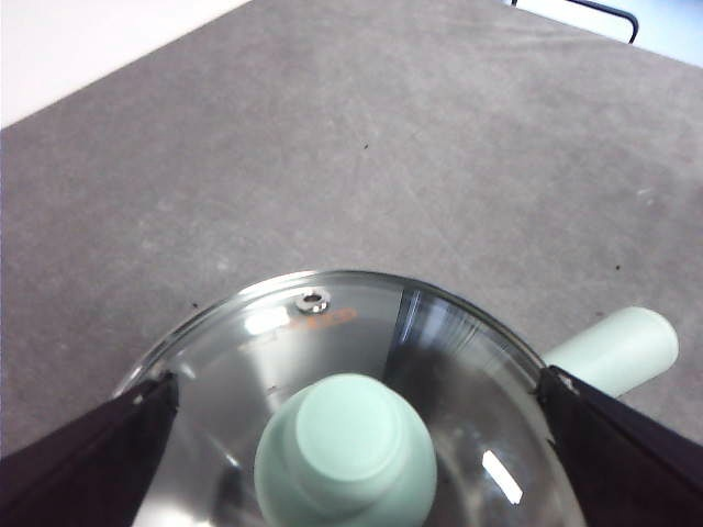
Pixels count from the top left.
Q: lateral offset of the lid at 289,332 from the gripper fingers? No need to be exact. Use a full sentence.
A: The off-center distance of the lid at 289,332 from the gripper centerline is 3 cm left.
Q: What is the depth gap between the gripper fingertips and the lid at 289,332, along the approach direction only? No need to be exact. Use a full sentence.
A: Counting only the direction the gripper points, the lid at 289,332 is ahead of the jaw tips by 6 cm.
